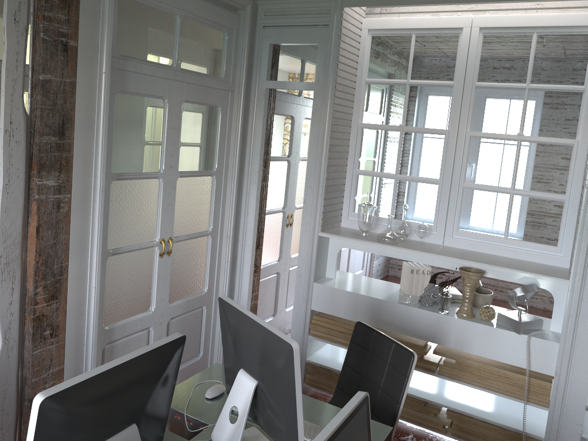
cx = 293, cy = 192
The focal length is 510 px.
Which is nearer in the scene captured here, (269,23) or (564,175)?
(564,175)

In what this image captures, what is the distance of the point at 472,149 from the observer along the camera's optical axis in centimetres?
323

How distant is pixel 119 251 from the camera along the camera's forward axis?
278 cm

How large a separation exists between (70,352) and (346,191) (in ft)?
6.63

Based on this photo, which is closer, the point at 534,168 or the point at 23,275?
the point at 23,275

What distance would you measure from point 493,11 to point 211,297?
2.64 m

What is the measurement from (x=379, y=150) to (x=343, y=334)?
49.9 inches

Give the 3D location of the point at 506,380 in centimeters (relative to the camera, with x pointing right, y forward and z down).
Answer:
(120, 287, 107)

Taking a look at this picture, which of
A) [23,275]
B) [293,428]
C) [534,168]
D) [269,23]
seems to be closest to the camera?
[293,428]

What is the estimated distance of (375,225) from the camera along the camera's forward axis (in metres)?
3.54

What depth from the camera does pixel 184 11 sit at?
2961 mm

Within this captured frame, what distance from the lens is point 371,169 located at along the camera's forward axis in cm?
356

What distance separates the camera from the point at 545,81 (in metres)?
3.01

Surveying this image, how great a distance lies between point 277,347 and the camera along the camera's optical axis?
1.58 metres

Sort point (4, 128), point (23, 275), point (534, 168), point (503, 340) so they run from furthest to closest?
point (534, 168)
point (503, 340)
point (23, 275)
point (4, 128)

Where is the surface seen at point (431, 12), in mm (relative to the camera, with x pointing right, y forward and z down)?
(908, 3357, -1187)

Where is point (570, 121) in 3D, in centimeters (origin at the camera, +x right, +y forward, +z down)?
(161, 296, -41)

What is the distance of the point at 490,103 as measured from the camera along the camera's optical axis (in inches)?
125

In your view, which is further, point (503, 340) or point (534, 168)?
point (534, 168)

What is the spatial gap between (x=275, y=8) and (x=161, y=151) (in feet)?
4.21

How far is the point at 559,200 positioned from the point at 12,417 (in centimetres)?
310

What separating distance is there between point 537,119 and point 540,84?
21 cm

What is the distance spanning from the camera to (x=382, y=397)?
2364 mm
